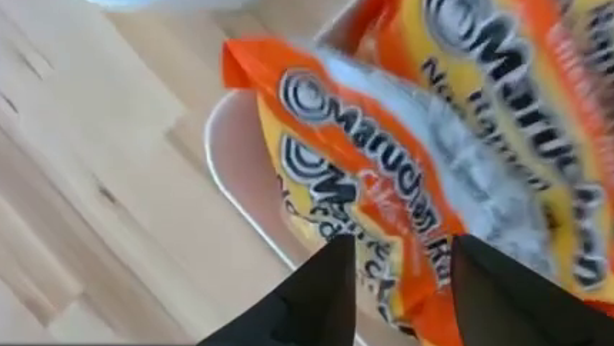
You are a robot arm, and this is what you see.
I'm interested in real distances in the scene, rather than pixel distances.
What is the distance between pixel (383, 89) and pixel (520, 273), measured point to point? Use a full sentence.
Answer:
Pixel (383, 89) and pixel (520, 273) are 6.3 cm apart.
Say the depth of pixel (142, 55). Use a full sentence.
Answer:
Pixel (142, 55) sits 25.7 cm from the camera.
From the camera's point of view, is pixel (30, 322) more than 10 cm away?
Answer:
yes
